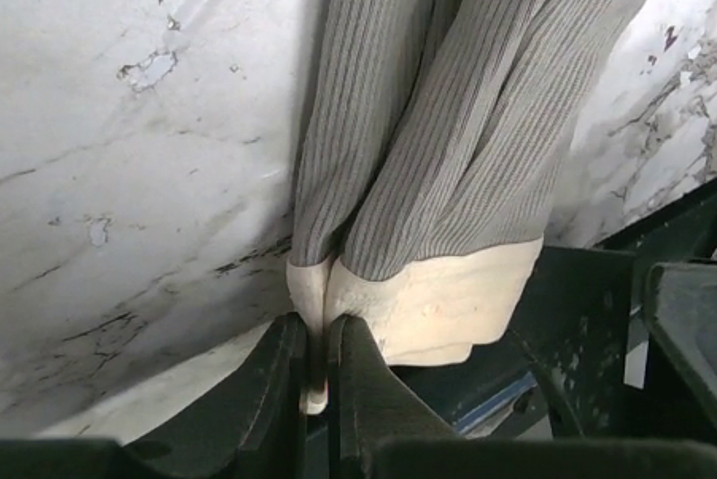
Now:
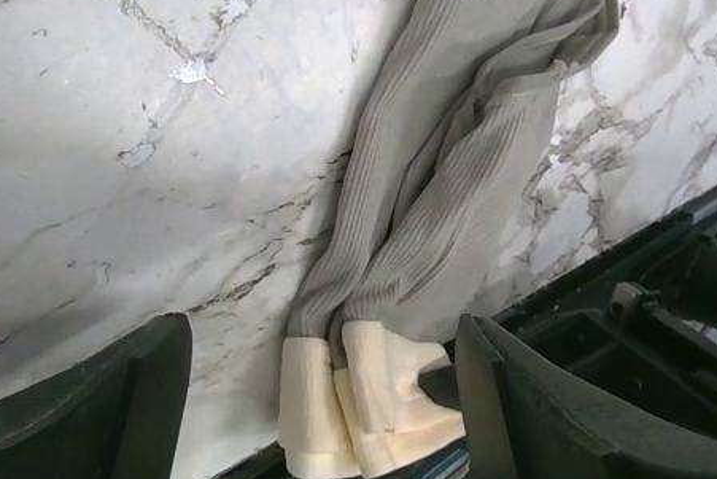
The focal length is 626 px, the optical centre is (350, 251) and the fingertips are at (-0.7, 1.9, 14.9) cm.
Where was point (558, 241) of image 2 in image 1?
[662, 173]
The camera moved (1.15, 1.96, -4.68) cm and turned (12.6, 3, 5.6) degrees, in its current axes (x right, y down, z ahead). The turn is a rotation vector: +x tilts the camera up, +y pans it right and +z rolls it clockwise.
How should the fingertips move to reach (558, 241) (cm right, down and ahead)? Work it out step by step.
Same point in image 1: (662, 173)
Lens distortion: small
With the camera's turn undone = (662, 173) rotated by (-12.6, -3, -5.6) degrees = (618, 284)
Parallax in x = 618 - 558 = 60 px
Pixels from centre = 618 - 350 = 268 px
Depth = (focal length · move right - pixels from centre · move ahead) / parallax = (626 · 1.15 - 268 · (-4.68)) / 60 = (719.9 - (-1254.24)) / 60 = 1974.14 / 60 = 32.9 cm
Right of the camera = (x - centre x) · depth / focal length = (558 - 350) · 32.9 / 626 = 10.9 cm
Down from the camera = (y - centre y) · depth / focal length = (241 - 251) · 32.9 / 626 = -0.5 cm
Offset = (right, down, depth) - fingertips = (10.9, -0.5, 32.9) - (-0.7, 1.9, 14.9) = (11.6, -2.4, 18.0) cm
Between the fingers? no
